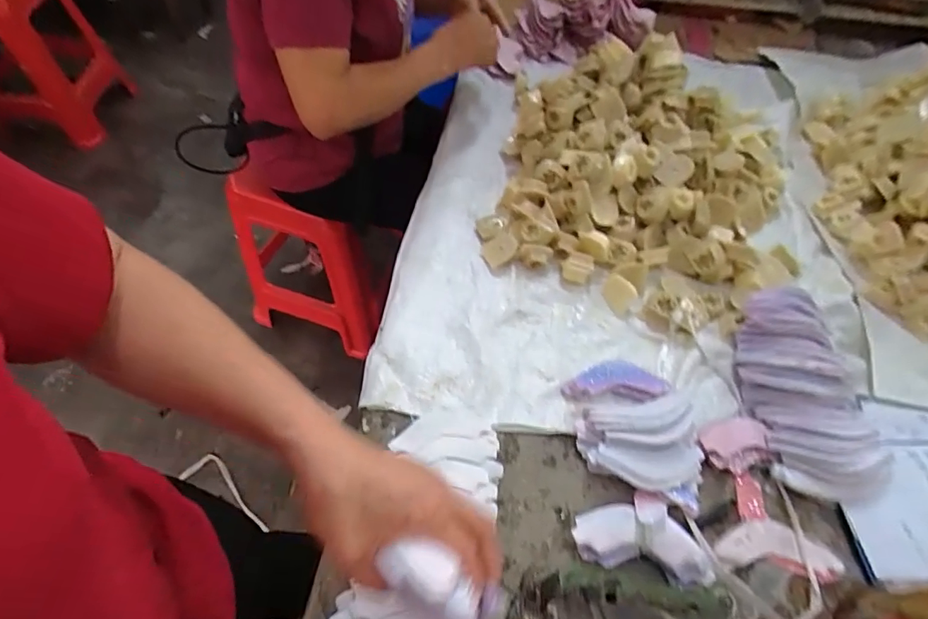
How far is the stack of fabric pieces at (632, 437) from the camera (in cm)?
53.8
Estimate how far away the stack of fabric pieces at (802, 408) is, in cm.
57.2
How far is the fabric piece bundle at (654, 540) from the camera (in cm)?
49.0
